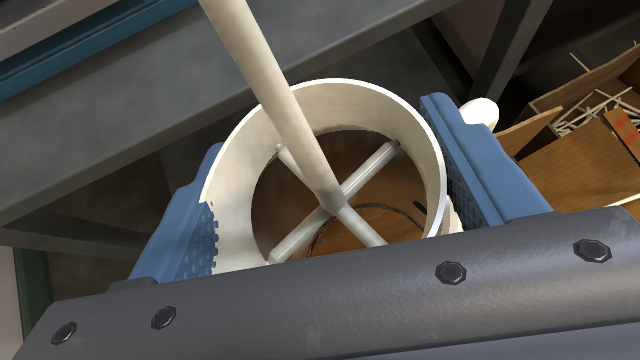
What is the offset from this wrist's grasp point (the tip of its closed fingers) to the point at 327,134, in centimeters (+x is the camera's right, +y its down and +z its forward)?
(0.2, -1.1, 7.0)

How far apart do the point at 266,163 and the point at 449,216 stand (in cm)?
7.3

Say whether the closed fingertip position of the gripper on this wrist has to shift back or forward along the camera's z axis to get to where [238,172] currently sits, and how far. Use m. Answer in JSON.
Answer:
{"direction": "back", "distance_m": 0.020}

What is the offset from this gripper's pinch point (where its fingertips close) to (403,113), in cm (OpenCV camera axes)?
(2.4, -0.5, -3.4)

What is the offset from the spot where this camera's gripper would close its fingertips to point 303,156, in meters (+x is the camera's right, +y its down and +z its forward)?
(-0.007, 0.011, -0.066)

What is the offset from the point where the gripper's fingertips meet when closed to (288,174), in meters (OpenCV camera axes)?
(-0.024, 0.013, 0.090)

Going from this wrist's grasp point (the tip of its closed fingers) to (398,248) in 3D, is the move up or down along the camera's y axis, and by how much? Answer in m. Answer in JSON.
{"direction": "down", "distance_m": 0.029}

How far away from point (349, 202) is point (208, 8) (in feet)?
1.05

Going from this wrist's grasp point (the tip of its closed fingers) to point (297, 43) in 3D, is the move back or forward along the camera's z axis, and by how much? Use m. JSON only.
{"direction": "forward", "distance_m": 0.211}

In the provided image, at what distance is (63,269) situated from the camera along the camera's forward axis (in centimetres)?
115.9

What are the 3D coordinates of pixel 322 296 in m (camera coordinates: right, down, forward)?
(0.000, 0.019, 0.061)

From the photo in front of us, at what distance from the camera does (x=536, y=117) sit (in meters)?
0.45

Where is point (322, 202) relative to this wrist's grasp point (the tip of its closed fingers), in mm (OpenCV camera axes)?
(-2, 24, -30)

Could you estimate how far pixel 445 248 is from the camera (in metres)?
0.06

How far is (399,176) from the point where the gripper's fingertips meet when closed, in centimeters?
13.6

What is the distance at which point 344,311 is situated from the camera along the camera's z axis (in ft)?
0.19

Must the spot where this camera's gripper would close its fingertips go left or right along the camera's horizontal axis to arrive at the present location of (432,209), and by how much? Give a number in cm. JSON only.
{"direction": "right", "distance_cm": 3.1}

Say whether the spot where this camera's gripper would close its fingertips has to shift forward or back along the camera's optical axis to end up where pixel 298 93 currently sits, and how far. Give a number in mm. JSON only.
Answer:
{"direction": "back", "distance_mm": 25}

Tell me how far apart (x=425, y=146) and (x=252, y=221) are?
137 millimetres

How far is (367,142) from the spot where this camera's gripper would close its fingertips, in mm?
87
